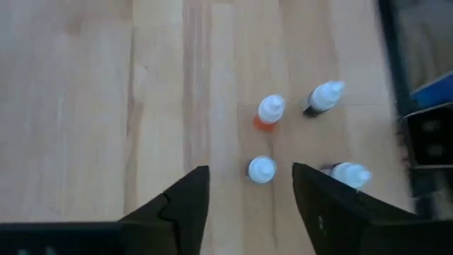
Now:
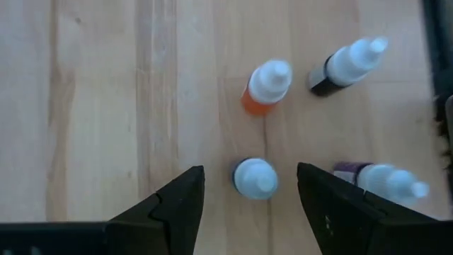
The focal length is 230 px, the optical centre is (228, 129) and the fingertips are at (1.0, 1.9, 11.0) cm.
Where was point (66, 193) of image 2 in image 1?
[137, 180]
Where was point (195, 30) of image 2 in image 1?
[223, 72]
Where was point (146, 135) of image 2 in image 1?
[188, 143]
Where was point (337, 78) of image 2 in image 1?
[318, 106]
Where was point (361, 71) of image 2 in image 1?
[330, 102]
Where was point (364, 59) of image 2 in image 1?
[330, 94]
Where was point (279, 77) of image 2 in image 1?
[276, 106]
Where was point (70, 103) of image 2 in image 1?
[140, 120]
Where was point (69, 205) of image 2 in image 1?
[139, 188]
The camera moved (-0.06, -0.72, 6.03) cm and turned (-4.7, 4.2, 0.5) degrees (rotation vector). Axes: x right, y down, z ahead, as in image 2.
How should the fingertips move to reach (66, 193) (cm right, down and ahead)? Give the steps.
Same point in image 1: (137, 180)
Lens distortion: small
Corrected for the turn = (137, 180) rotated by (4.7, -4.2, -0.5) degrees = (119, 163)
Parallax in x = 119 - 66 = 53 px
Pixels from centre = 119 - 228 = -109 px
Depth = (focal length * move right - pixels from centre * move ahead) / parallax = (230 * (-0.06) - (-109) * 6.03) / 53 = (-13.8 - (-657.27)) / 53 = 643.47 / 53 = 12.1 cm
Right of the camera = (x - centre x) * depth / focal length = (66 - 228) * 12.1 / 230 = -8.5 cm
Down from the camera = (y - centre y) * depth / focal length = (193 - 129) * 12.1 / 230 = 3.4 cm
Offset = (right, down, depth) - fingertips = (-8.5, 3.4, 12.1) - (1.0, 1.9, 11.0) = (-9.5, 1.5, 1.1) cm
Between the fingers? no
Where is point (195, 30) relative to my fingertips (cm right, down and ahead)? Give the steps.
Same point in image 1: (223, 72)
Lens distortion: small
Corrected for the turn = (223, 72) rotated by (4.7, -4.2, -0.5) degrees = (205, 51)
Parallax in y = 51 - 30 = 21 px
Pixels from centre = 51 - 129 = -78 px
Depth = (focal length * move down - pixels from centre * move ahead) / parallax = (230 * (-0.72) - (-78) * 6.03) / 21 = (-165.6 - (-470.34)) / 21 = 304.74 / 21 = 14.5 cm
Right of the camera = (x - centre x) * depth / focal length = (195 - 228) * 14.5 / 230 = -2.1 cm
Down from the camera = (y - centre y) * depth / focal length = (30 - 129) * 14.5 / 230 = -6.2 cm
Offset = (right, down, depth) - fingertips = (-2.1, -6.2, 14.5) - (1.0, 1.9, 11.0) = (-3.1, -8.1, 3.5) cm
Between the fingers? no
